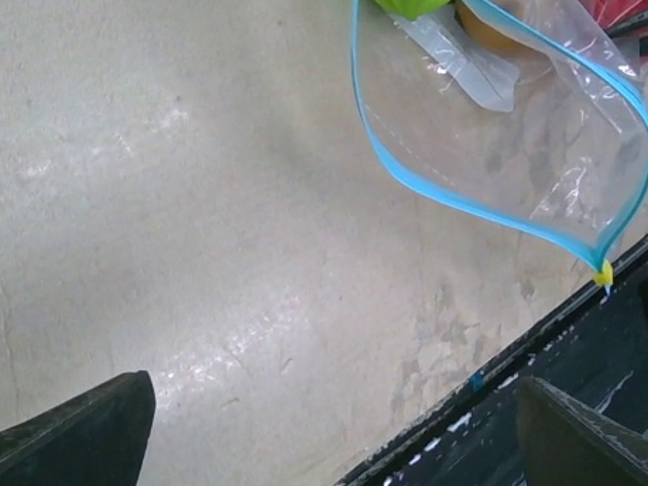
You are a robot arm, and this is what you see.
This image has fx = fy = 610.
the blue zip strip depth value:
27 centimetres.
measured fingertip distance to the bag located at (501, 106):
26 centimetres.
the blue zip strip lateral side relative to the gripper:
Right.
